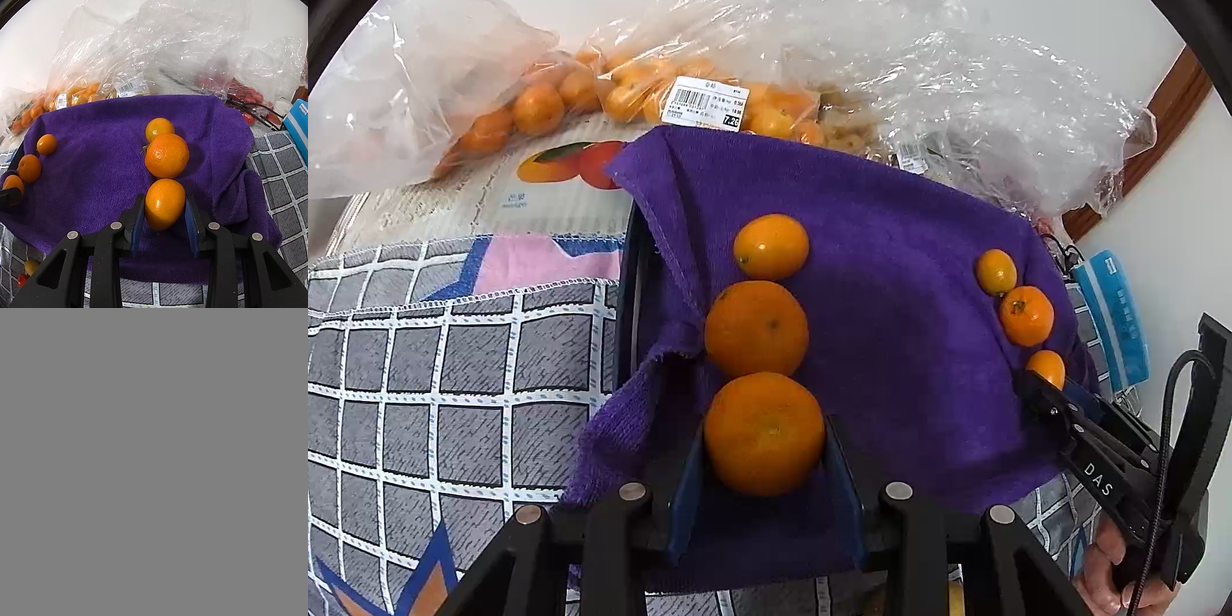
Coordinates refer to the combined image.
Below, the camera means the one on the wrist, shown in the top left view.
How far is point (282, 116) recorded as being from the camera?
0.187 meters

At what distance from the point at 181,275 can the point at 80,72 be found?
35.4cm

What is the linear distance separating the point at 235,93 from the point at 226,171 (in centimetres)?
15.6

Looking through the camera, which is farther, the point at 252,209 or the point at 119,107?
the point at 119,107

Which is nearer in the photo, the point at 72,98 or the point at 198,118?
the point at 198,118

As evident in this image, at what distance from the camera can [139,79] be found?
0.202 m

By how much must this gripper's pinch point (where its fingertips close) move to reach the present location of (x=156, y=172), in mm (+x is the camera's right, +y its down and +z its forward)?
(-9, -26, 6)

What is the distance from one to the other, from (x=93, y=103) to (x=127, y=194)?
15.3 cm

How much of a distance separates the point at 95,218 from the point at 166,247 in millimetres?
74

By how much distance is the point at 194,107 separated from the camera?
0.184 metres

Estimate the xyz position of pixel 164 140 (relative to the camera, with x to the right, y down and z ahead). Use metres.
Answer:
(0.009, -0.012, 0.129)

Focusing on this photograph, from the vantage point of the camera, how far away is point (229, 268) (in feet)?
0.132

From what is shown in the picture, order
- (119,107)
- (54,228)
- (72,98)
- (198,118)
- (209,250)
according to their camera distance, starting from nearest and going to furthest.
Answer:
(209,250), (54,228), (198,118), (119,107), (72,98)

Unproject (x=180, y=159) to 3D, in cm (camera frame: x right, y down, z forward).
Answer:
(2.2, 0.4, 12.3)

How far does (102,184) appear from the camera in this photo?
0.490 ft

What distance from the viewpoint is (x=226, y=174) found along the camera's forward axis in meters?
0.123

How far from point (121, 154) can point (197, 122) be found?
10.3 cm

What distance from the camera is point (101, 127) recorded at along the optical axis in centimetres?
20.9

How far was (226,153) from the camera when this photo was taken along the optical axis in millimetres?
134

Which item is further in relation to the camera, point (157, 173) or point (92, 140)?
point (92, 140)

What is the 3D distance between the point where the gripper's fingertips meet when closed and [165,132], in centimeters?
7.2

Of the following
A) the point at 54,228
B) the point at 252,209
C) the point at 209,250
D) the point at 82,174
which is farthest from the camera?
the point at 82,174

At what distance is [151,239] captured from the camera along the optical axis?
0.110 m

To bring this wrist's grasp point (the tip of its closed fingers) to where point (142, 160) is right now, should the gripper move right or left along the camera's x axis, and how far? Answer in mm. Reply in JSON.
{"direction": "left", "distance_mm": 24}

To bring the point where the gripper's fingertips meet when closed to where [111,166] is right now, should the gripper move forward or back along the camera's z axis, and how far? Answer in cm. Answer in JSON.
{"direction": "forward", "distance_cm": 3.7}

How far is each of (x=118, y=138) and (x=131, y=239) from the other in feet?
0.467

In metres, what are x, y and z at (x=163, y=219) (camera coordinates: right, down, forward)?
(0.006, 0.045, 0.094)
